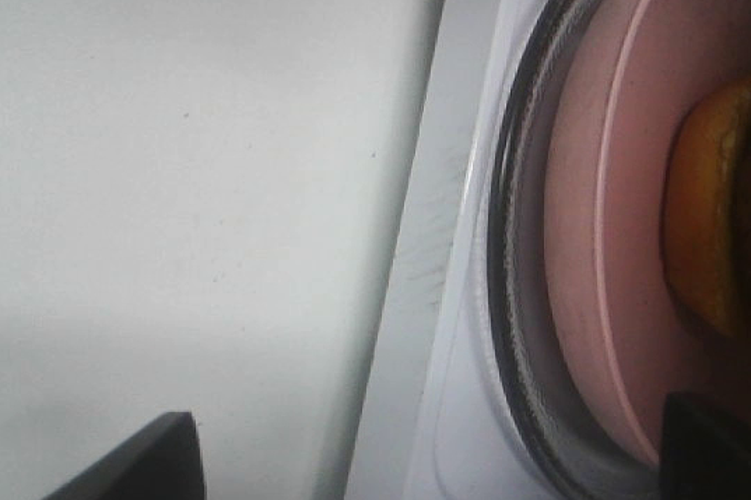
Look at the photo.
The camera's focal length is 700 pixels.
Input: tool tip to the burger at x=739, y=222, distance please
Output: ~17cm
